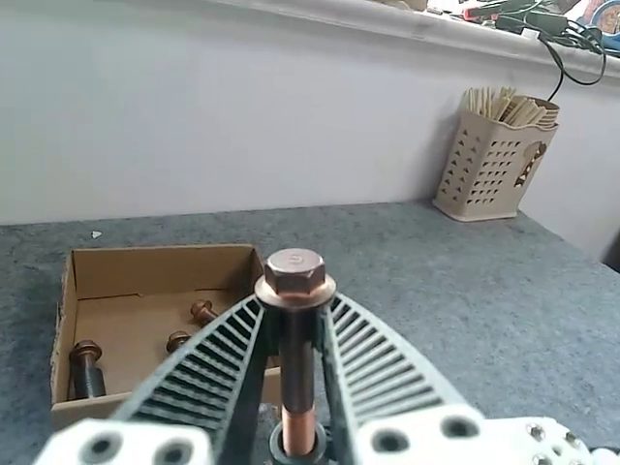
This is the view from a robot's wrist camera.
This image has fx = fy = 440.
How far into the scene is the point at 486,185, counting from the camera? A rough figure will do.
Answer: about 64 centimetres
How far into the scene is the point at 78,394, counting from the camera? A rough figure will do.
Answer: about 28 centimetres
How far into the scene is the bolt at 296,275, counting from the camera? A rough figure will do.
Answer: about 11 centimetres
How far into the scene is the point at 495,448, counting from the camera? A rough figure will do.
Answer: about 7 centimetres
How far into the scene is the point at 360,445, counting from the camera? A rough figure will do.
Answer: about 7 centimetres
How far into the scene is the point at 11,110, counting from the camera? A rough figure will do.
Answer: about 40 centimetres
